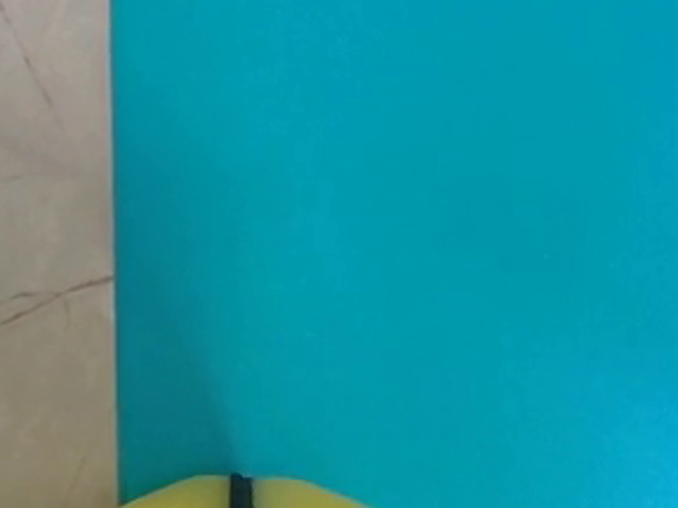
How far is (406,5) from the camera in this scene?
0.317 feet

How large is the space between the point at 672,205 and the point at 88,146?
0.092 metres

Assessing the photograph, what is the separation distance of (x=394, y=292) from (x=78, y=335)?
0.038 meters

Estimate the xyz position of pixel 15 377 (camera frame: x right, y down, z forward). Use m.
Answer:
(-0.028, 0.011, 0.077)

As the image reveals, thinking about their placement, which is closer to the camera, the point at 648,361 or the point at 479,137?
the point at 479,137

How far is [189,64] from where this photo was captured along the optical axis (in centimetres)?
8.2

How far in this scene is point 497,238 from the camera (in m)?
0.114

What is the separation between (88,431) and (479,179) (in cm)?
5.3

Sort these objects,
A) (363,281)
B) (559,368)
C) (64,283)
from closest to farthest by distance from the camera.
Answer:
1. (64,283)
2. (363,281)
3. (559,368)

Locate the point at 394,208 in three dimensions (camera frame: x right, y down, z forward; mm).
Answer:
(6, -5, 102)

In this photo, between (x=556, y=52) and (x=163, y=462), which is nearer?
(x=163, y=462)

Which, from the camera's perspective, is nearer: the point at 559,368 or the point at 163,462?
the point at 163,462

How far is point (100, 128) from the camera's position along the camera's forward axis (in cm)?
7.7

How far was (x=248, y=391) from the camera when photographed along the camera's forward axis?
0.095 m

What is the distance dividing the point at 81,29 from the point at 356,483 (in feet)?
0.199

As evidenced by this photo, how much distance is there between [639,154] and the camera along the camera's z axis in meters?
0.130

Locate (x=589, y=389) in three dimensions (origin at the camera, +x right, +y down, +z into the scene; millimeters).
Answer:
(34, 19, 135)

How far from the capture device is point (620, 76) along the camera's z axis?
123mm

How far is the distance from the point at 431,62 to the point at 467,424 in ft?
0.150

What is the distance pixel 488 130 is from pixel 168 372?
0.047m

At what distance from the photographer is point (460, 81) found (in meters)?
0.104

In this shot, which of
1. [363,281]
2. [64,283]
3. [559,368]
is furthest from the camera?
[559,368]

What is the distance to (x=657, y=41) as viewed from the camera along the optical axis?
126 mm
